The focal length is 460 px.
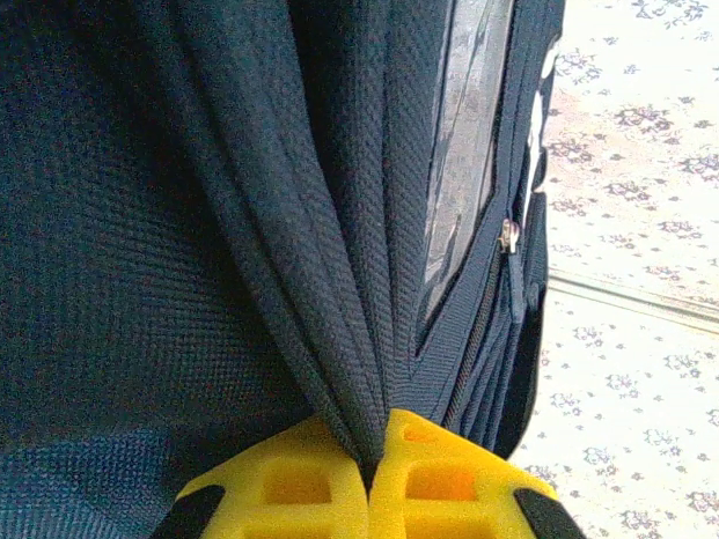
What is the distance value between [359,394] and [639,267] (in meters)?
0.703

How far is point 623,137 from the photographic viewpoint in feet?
1.513

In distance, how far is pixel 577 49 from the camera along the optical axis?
40.0 centimetres

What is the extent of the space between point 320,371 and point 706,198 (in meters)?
0.570

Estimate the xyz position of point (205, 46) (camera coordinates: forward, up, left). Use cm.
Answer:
(4.8, 2.4, 1.7)

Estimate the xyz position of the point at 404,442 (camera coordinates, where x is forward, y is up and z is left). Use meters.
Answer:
(0.076, -0.029, -0.008)

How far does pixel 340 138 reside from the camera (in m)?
0.063

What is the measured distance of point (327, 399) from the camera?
0.222 feet

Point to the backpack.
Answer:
(136,222)

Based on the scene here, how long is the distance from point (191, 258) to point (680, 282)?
0.743 m

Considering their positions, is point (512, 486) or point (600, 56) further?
point (600, 56)

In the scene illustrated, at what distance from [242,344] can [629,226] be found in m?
0.630

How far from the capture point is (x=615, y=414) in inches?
26.16

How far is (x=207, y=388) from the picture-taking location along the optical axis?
0.067 m

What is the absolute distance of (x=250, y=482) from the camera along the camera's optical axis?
6.5 cm

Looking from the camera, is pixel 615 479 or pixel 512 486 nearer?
pixel 512 486

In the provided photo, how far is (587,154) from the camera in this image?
1.651 feet

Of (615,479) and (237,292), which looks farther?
(615,479)
